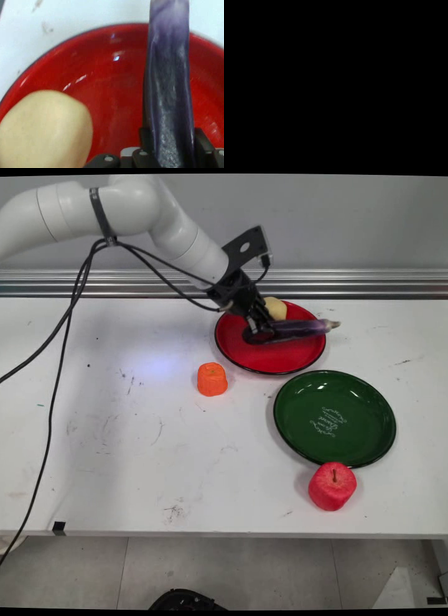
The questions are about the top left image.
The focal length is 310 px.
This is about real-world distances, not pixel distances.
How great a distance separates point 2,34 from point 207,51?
0.21m

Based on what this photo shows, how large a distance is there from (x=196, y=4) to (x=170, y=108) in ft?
0.60

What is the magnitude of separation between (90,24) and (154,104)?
179 mm

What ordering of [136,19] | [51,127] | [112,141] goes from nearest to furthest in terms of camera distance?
[51,127] < [112,141] < [136,19]

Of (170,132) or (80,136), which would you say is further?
(80,136)

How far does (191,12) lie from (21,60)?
18.2 cm

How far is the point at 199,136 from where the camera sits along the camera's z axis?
0.16 metres

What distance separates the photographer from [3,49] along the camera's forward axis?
0.33 metres

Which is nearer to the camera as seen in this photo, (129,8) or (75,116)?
(75,116)

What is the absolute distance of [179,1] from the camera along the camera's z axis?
18.6 cm

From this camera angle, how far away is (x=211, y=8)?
31.5 centimetres

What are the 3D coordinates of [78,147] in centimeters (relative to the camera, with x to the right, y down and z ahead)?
(-2.6, 4.9, 23.8)

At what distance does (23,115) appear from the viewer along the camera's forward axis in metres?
0.24

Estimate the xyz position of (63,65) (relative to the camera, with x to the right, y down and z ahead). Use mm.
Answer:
(-45, -17, 291)

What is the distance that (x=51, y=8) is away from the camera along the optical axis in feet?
1.12

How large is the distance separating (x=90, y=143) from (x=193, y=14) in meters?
0.17

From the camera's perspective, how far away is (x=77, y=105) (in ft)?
0.81

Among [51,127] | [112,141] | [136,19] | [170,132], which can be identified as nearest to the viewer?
[170,132]

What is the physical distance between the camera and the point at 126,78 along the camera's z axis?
29.7cm

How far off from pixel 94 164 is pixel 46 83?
0.569 feet

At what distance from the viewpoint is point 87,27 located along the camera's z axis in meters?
0.33

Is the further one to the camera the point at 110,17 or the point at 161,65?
the point at 110,17

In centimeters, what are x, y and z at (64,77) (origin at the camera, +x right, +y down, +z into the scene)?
(-4.6, -0.7, 29.6)
